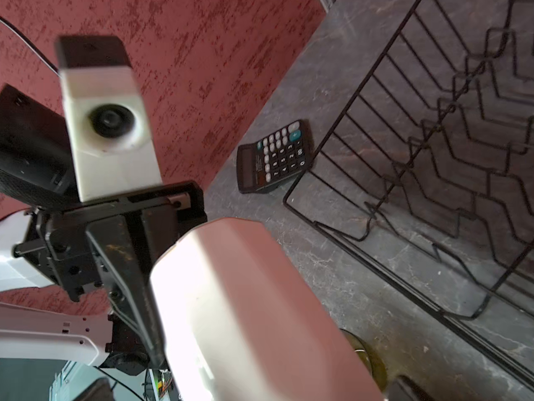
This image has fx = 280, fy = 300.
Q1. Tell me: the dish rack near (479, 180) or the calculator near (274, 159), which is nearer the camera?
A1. dish rack

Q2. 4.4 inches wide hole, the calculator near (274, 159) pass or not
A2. no

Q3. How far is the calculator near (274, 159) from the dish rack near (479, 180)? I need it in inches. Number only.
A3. 12.3

